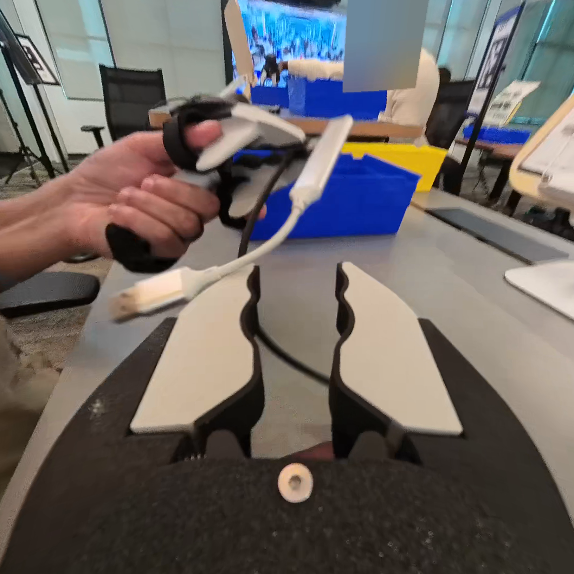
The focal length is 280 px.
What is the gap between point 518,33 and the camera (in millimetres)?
4780

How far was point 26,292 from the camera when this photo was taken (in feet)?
1.251

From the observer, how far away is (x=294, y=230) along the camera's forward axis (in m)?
0.452

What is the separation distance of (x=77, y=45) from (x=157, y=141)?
214.73 inches

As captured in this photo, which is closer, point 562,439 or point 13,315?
point 562,439

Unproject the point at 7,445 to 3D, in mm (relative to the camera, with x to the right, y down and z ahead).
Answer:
(-193, 110, 206)

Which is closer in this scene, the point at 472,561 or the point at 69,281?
the point at 472,561

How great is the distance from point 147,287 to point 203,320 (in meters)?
0.034

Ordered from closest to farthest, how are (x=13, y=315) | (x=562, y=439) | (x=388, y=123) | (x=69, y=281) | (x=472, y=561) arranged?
1. (x=472, y=561)
2. (x=562, y=439)
3. (x=13, y=315)
4. (x=69, y=281)
5. (x=388, y=123)

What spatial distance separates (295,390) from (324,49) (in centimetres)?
436.3

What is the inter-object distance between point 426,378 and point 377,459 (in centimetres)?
2.7

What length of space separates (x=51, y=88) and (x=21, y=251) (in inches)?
212.23

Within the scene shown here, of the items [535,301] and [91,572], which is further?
[535,301]

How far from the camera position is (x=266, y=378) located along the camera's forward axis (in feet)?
0.768

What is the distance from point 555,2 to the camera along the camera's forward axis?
14.218 ft

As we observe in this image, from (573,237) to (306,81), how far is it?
2797 millimetres

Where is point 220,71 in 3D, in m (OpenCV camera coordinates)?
(-0.947, -3.169, 4.219)

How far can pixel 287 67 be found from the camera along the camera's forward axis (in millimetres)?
1186

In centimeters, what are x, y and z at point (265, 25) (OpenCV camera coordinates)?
(-21.9, -289.2, 315.4)

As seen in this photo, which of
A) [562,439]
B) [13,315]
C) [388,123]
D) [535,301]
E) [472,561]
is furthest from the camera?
[388,123]

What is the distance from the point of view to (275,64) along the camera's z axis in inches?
53.85

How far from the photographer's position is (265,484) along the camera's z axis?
0.049m

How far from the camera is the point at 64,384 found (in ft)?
0.742
